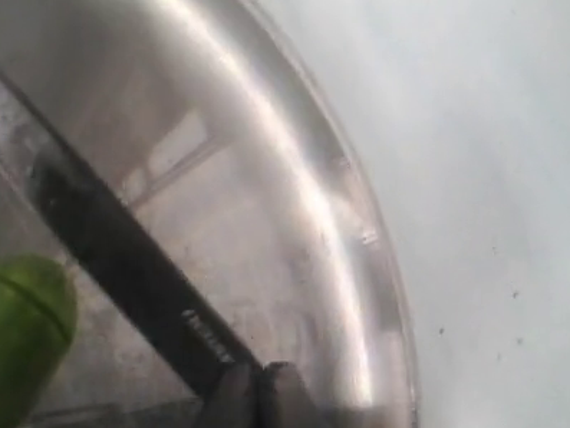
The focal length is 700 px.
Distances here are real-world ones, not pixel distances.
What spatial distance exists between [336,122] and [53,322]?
106 mm

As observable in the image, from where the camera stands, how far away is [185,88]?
0.601 feet

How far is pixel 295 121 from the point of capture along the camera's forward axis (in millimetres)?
198

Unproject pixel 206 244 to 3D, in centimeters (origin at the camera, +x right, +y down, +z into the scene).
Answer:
(-2.0, 0.8, 18.1)

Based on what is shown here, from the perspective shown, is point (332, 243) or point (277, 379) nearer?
point (277, 379)

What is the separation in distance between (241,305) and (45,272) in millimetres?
56

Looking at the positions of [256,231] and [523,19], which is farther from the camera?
[523,19]

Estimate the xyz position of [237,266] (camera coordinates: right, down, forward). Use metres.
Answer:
(-0.013, 0.014, 0.185)

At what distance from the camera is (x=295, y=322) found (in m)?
0.19

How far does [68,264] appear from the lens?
0.521 feet

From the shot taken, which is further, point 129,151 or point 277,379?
point 129,151

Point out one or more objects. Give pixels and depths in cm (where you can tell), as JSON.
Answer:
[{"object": "black knife", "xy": [38, 178]}, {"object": "steel plate", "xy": [266, 115], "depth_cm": 19.3}]

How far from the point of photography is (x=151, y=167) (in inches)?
6.92

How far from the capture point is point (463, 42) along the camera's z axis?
0.876 ft

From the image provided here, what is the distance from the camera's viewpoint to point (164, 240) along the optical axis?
174mm

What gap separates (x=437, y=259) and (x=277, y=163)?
71mm

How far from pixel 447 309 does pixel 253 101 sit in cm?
9.6

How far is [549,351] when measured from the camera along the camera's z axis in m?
0.26
